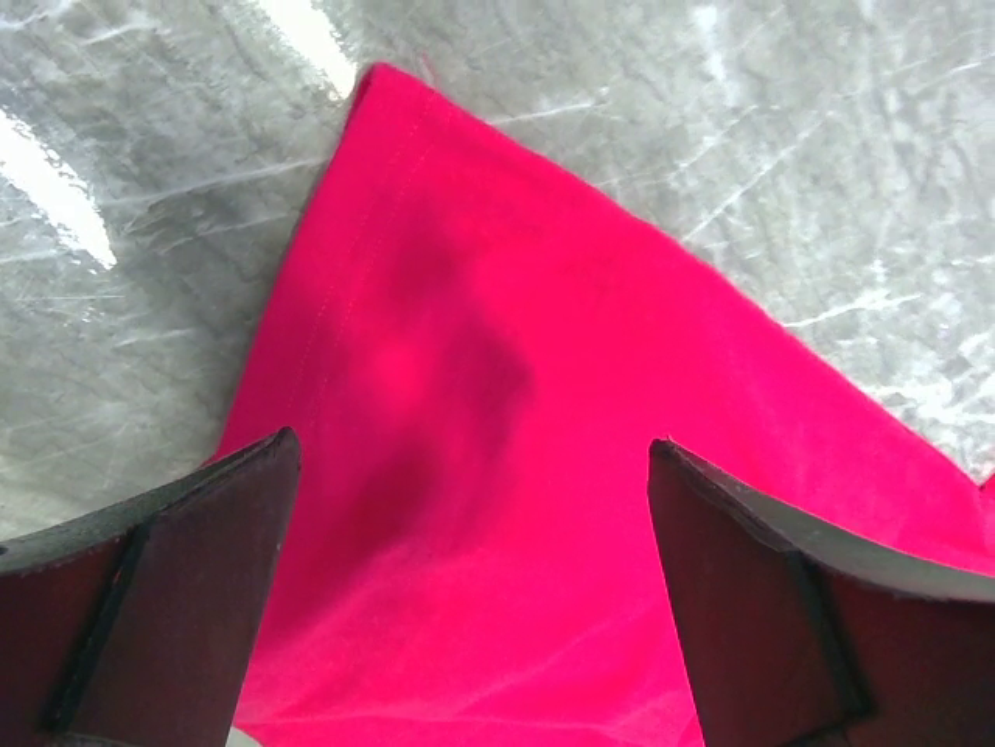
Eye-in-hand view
Work out how far the gripper fingertips are from the red cloth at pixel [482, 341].
A: 2.1 in
B: 1.1 in
C: 0.3 in
D: 0.6 in
A: 2.1 in
